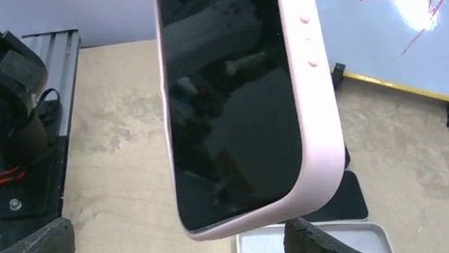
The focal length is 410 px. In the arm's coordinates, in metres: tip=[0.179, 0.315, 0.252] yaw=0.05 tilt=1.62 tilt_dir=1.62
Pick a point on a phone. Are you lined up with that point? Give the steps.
Phone: pixel (253, 135)
Spot straight below the gripper: (179, 225)
Error right in the picture ~ 0.025 m
Error up in the picture ~ -0.009 m (measured parallel to the ground, though from here the point appears above the landing spot)
Picture right, in the arm's axes = (cos(yaw), sin(yaw)) = (cos(0.05), sin(0.05)) = (0.999, 0.050)
Picture up, in the arm's axes = (-sin(yaw), cos(yaw)) = (-0.050, 0.999)
Move = error right * picture right + error up * picture up = 0.025 * (0.999, 0.050) + (-0.009) * (-0.050, 0.999) = (0.025, -0.008) m
New position = tip + move = (0.179, 0.315) + (0.025, -0.008) = (0.204, 0.307) m
Length of the move = sqrt(0.025**2 + (-0.008)**2) = 0.026 m
Lined up (within 0.02 m)? 0.026 >= 0.02, so no
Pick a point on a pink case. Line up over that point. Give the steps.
Pink case: pixel (317, 184)
Spot straight below the gripper: (179, 225)
Error right in the picture ~ 0.037 m
Error up in the picture ~ -0.028 m (measured parallel to the ground, though from here the point appears above the landing spot)
Picture right, in the arm's axes = (cos(yaw), sin(yaw)) = (cos(0.05), sin(0.05)) = (0.999, 0.050)
Picture up, in the arm's axes = (-sin(yaw), cos(yaw)) = (-0.050, 0.999)
Move = error right * picture right + error up * picture up = 0.037 * (0.999, 0.050) + (-0.028) * (-0.050, 0.999) = (0.038, -0.026) m
New position = tip + move = (0.179, 0.315) + (0.038, -0.026) = (0.217, 0.289) m
Length of the move = sqrt(0.038**2 + (-0.026)**2) = 0.046 m
Lined up before the move (within 0.02 m)? 0.046 >= 0.02, so no
